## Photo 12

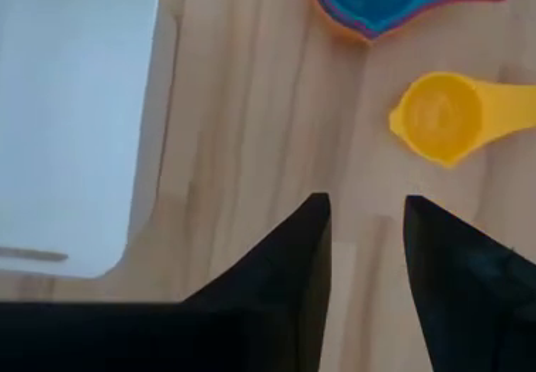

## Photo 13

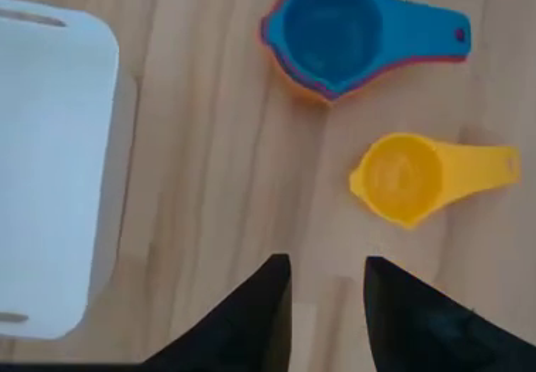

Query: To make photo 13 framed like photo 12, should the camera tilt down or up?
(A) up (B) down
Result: (B) down
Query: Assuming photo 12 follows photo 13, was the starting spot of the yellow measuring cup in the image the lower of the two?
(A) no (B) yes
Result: (B) yes
